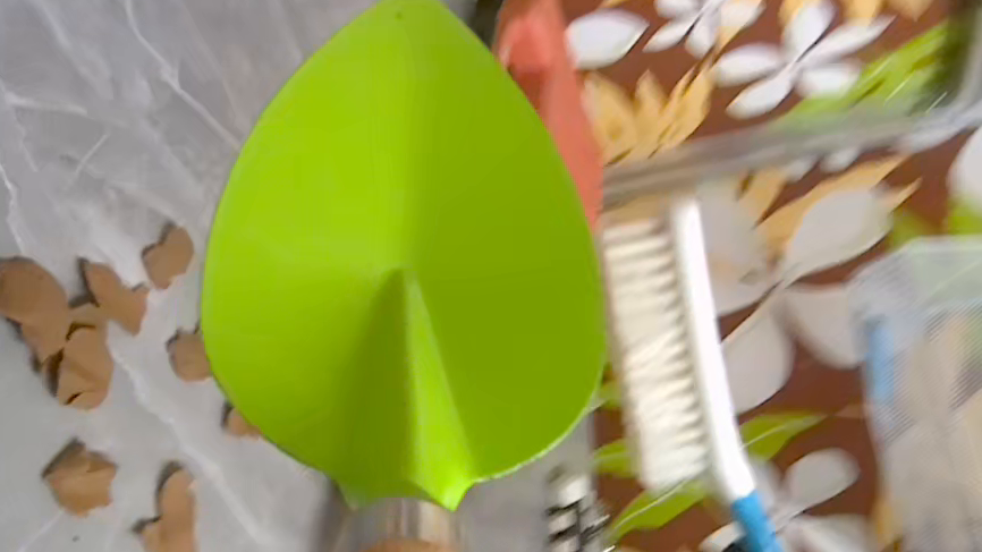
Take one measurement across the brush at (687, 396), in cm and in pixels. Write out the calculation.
Real span ≈ 3.1 cm
Endpoints: (624, 412), (728, 386)
Span in the image = sqrt((728 - 624)^2 + (412 - 386)^2) = 107 px
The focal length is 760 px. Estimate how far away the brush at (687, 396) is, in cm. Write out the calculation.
Distance = focal length * real span / span in the image = 760 * 3.1 / 107 = 22.0 cm
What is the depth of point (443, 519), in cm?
10.1
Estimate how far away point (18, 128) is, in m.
0.23
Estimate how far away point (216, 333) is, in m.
0.13
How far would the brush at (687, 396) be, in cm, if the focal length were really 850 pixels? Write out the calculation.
Distance = focal length * real span / span in the image = 850 * 3.1 / 107 = 24.6 cm
